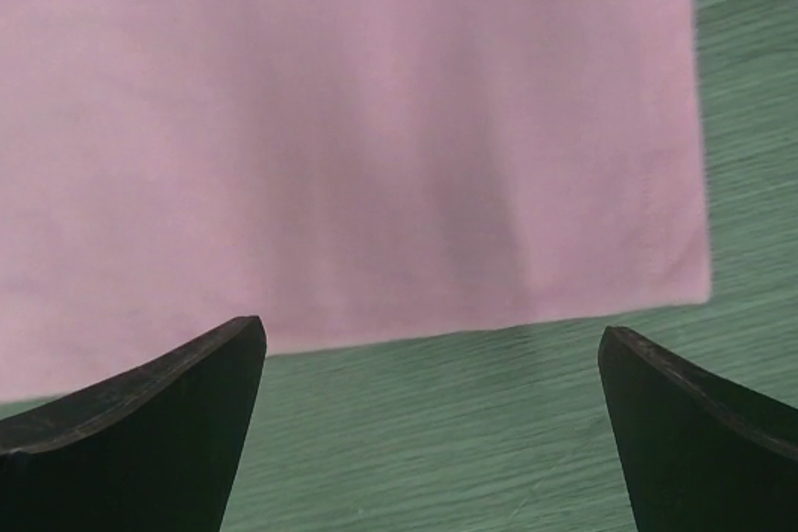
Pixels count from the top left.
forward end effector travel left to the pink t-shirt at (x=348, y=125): 3.3 inches
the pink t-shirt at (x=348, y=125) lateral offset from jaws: 1.1 inches to the left
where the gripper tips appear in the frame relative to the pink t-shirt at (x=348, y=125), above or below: below
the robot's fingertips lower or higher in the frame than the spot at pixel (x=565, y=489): higher
